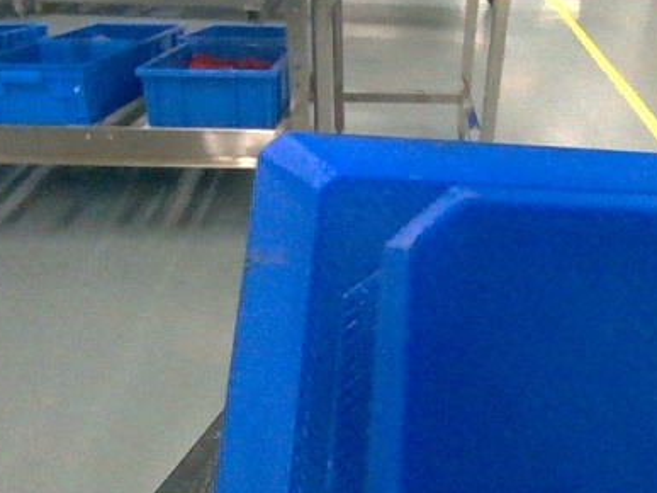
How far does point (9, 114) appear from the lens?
1875mm

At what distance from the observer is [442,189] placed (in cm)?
6.1

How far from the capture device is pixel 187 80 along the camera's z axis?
1746 millimetres

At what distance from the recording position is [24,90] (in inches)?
72.37

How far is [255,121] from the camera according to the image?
1789 millimetres

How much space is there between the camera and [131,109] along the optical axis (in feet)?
6.388
